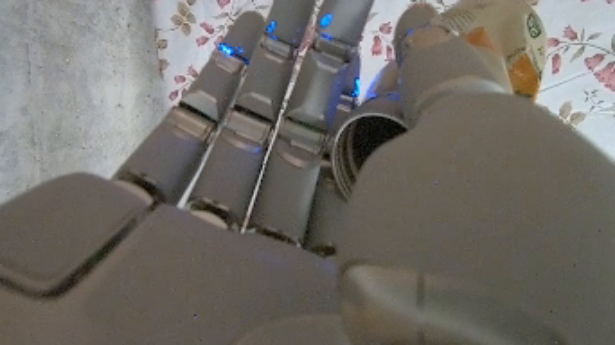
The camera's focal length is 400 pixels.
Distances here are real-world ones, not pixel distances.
The distance of the spot at (2,72) from the spot at (6,139) is about 3 inches.
The distance of the spot at (11,193) from the spot at (24,153) is about 2 inches.
In the real scene, the spot at (20,65) and the spot at (191,18) are separated by 10 inches, point to point.
The camera is separated from the spot at (24,153) by 20 inches.
The spot at (191,18) sits deeper in the scene than the spot at (2,72), by 7 inches.
The camera is separated from the spot at (137,133) by 30 inches.
Along the camera's viewing axis, the spot at (20,65) is 20 inches out.
The depth of the spot at (11,193) is 20 inches.
